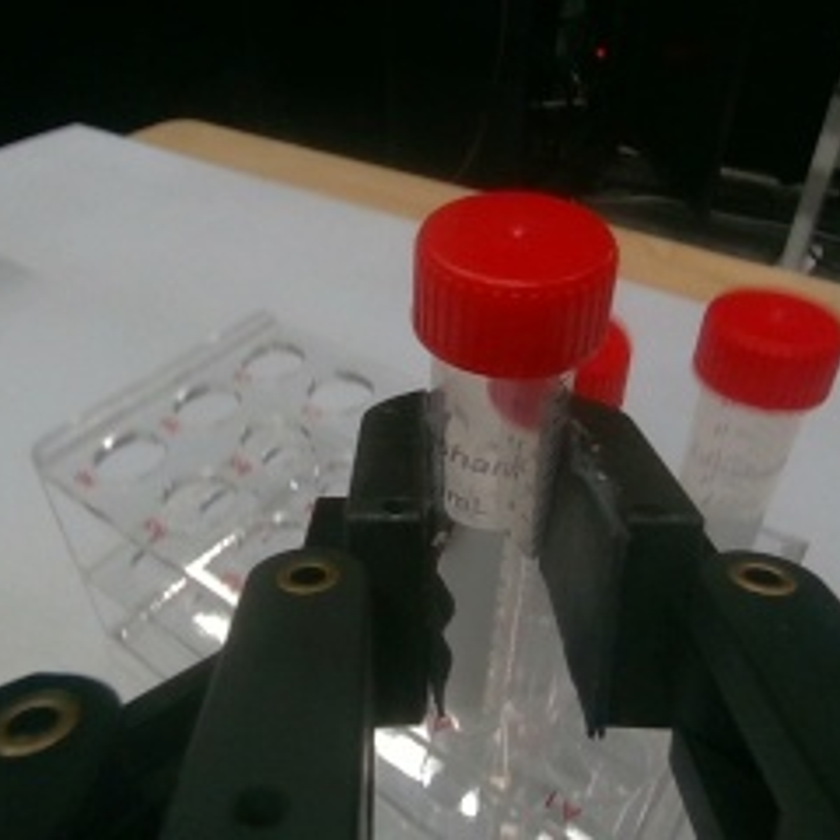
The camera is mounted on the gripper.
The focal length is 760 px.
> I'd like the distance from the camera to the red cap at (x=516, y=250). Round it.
6cm.
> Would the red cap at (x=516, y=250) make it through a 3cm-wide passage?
Yep.
